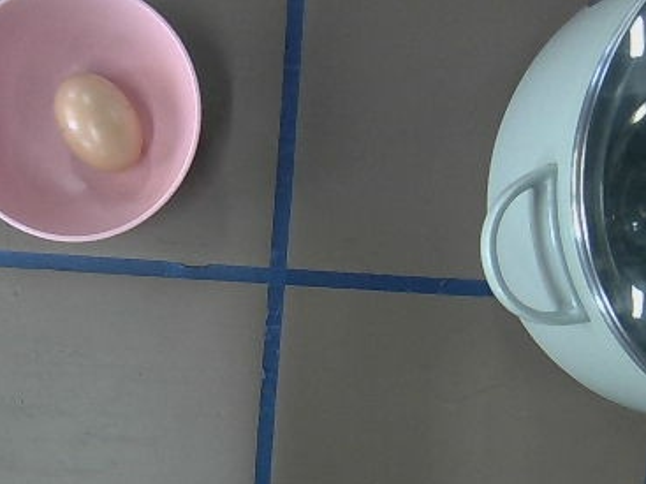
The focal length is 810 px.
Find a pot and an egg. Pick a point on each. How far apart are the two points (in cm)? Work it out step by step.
Pot: at (558, 173), depth: about 35.8 cm
Egg: at (97, 118), depth: about 46.1 cm
Difference across the image: about 22.6 cm
Depth difference = 46.1 - 35.8 = 10.3 cm
Total distance = sqrt(difference across the image^2 + depth difference^2) = sqrt(22.6^2 + 10.3^2) = 24.8 cm
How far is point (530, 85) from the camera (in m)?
0.415
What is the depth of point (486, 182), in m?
0.481
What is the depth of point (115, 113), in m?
0.462
